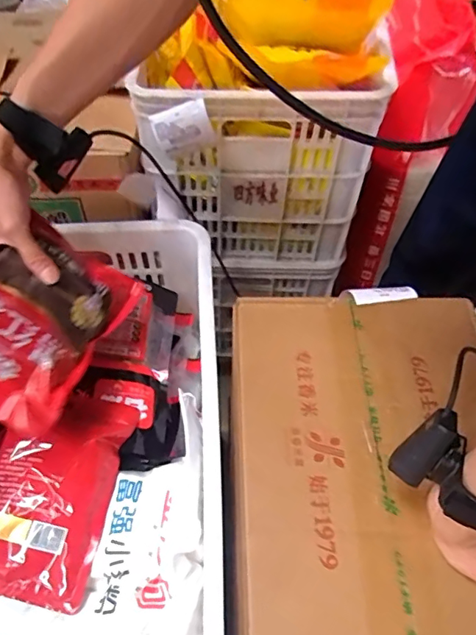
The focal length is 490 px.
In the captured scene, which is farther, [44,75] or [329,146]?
[329,146]

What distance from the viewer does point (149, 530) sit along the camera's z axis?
0.463m

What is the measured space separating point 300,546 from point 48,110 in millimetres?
477

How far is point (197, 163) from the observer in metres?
0.785

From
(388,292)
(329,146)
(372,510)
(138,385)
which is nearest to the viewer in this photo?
(372,510)

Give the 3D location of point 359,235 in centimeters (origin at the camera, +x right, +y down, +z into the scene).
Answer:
(23.9, -15.4, 104.7)

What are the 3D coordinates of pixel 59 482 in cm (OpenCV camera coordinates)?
(-18.8, 17.3, 47.9)

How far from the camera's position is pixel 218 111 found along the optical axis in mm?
710

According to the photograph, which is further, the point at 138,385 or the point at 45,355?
the point at 138,385

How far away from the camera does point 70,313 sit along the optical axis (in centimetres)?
50.6

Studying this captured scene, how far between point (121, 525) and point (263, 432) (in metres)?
0.178

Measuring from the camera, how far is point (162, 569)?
0.445 metres

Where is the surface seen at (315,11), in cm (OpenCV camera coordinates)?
(9.8, -39.2, 74.0)

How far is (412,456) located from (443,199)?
0.470 m

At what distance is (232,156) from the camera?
29.85 inches

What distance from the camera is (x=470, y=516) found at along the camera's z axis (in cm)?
38.0

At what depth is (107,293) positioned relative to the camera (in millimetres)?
554

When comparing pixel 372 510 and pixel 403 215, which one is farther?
pixel 403 215

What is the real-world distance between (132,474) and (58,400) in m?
0.119

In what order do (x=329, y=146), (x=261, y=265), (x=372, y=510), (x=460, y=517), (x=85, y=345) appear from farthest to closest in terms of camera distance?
(x=261, y=265)
(x=329, y=146)
(x=85, y=345)
(x=372, y=510)
(x=460, y=517)

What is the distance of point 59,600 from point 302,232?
2.198 feet

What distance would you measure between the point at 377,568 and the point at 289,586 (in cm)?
8.4

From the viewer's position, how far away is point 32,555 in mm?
439
